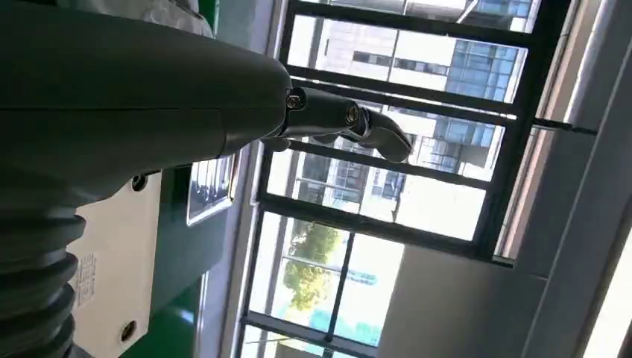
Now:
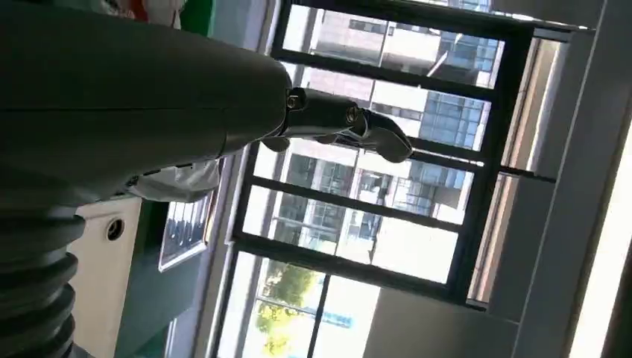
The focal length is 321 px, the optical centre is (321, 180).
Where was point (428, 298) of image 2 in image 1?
[452, 255]
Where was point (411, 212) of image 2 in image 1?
[437, 170]
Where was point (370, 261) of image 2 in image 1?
[394, 220]
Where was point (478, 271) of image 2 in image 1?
[506, 227]
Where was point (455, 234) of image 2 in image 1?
[483, 191]
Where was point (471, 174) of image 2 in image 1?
[501, 128]
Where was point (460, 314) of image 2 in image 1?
[486, 270]
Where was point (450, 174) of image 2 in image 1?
[477, 132]
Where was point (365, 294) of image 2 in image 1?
[389, 251]
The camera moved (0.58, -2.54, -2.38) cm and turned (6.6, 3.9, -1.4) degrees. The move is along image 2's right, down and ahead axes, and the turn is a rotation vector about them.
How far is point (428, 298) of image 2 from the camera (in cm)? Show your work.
Match in image 1: (452, 255)
Lens distortion: small
With the camera's turn undone = (452, 255) rotated by (-6.6, -3.9, 1.4) degrees = (429, 296)
Parallax in y = 296 − 298 = -2 px, too small to triangulate
Estimated depth ≈ 255.7 cm
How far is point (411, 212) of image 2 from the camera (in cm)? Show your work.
Match in image 1: (437, 170)
Lens distortion: small
With the camera's turn undone = (437, 170) rotated by (-6.6, -3.9, 1.4) degrees = (413, 209)
Parallax in y = 209 − 212 = -3 px, too small to triangulate
Estimated depth ≈ 259.8 cm
